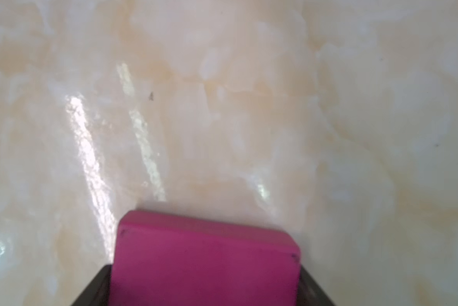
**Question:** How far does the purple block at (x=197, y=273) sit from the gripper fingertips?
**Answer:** 1.5 centimetres

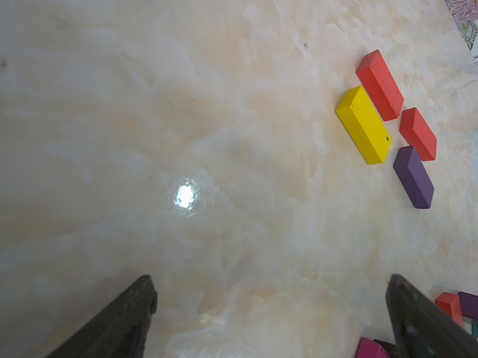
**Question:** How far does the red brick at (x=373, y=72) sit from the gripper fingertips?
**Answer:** 19.7 centimetres

